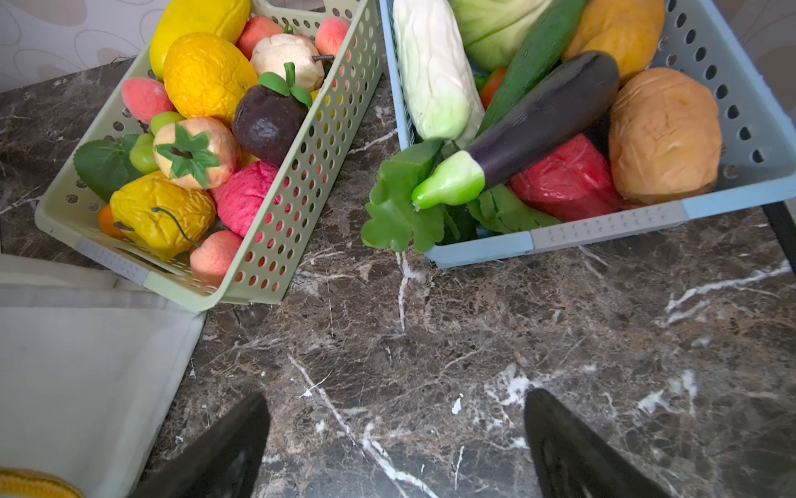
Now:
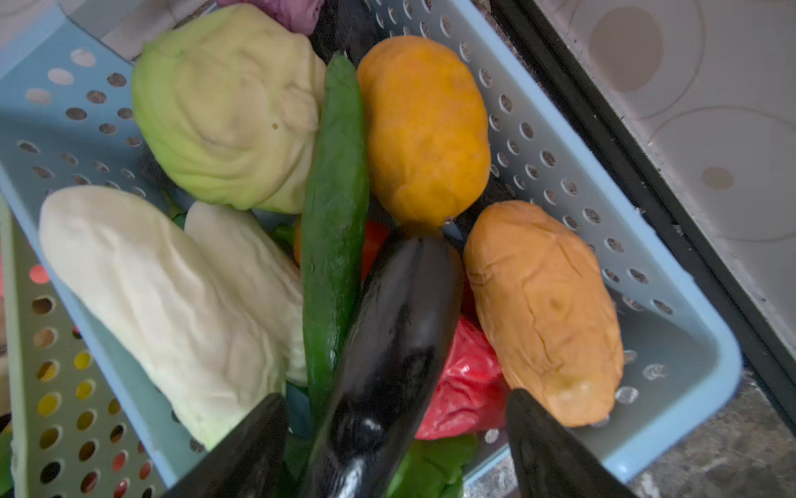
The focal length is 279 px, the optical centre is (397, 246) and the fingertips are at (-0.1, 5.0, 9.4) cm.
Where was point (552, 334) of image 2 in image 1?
[675, 113]
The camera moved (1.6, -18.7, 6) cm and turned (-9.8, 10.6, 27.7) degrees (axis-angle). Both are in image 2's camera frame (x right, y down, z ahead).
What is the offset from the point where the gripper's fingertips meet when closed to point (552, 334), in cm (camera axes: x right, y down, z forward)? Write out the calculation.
Same point in image 1: (675, 113)
Lens distortion: small
Corrected for the turn = (675, 113) rotated by (9.8, -10.6, -27.7) degrees = (518, -34)
Parallax in y = -34 - 334 = -368 px
Pixels from centre = -34 - 246 = -280 px
Depth = (focal length × move down - pixels from centre × move ahead) / parallax = (279 × (-18.7) - (-280) × 6) / (-368) = (-5217.3 - (-1680)) / (-368) = -3537.3 / (-368) = 9.6 cm
Right of the camera = (x - centre x) × depth / focal length = (552 - 397) × 9.6 / 279 = 5.3 cm
Down from the camera = (y - centre y) × depth / focal length = (334 - 246) × 9.6 / 279 = 3.0 cm
Offset = (right, down, depth) - fingertips = (5.3, 3.0, 9.6) - (-0.1, 5.0, 9.4) = (5.4, -2.0, 0.2) cm
If I closed now, would that point be between the fingertips? no
